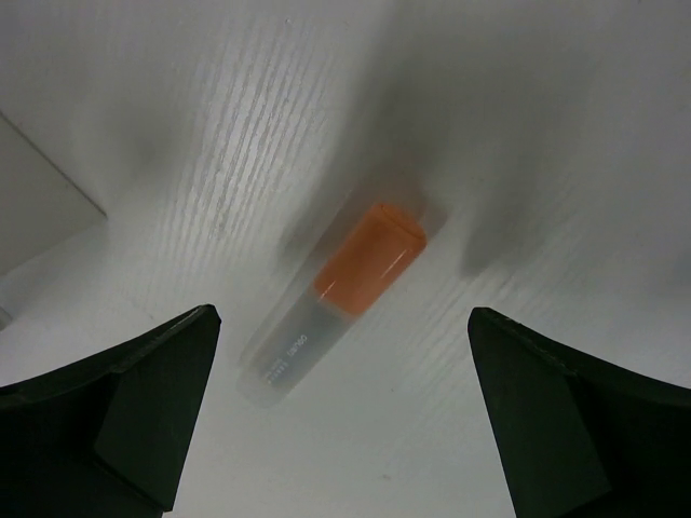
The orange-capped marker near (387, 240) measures 2 cm across.
